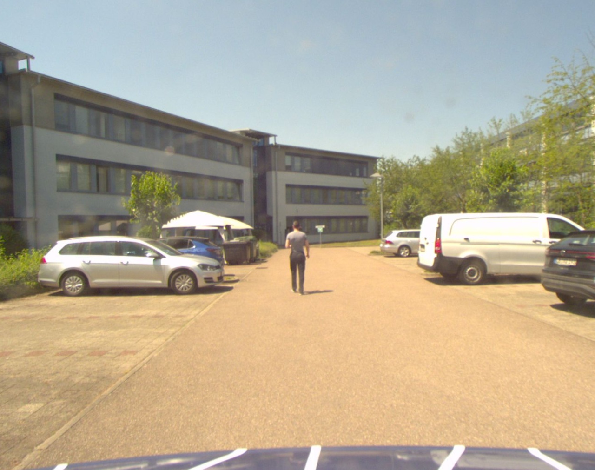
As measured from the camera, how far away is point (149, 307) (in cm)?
990

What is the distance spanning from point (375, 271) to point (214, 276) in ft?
23.0

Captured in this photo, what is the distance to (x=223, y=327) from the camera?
7527mm

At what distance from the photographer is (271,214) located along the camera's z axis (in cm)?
4202

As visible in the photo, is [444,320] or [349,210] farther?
[349,210]

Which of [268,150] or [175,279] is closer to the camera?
[175,279]

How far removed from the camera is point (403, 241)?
2175 cm

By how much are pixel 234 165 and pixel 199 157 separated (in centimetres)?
428

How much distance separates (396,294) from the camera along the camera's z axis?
1038cm

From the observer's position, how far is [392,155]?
3953 centimetres

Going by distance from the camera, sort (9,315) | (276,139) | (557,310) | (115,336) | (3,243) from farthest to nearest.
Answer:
(276,139), (3,243), (9,315), (557,310), (115,336)

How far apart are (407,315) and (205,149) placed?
28.5 metres

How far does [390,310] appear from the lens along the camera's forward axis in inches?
332

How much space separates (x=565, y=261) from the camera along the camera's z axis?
6.84 m

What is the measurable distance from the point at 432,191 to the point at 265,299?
25.3m

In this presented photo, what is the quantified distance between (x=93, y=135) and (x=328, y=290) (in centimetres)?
1976

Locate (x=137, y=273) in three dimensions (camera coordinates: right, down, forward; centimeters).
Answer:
(-388, 95, 1057)

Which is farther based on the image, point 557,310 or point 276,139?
point 276,139

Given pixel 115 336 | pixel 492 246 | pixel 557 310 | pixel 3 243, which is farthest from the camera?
pixel 3 243

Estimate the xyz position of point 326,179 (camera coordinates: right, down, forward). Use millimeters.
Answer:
(3246, -6046, 45729)

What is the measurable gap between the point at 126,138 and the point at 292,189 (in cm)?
1931

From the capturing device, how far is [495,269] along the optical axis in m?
10.6

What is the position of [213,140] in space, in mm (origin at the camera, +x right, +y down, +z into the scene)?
(-6634, -7597, 34441)
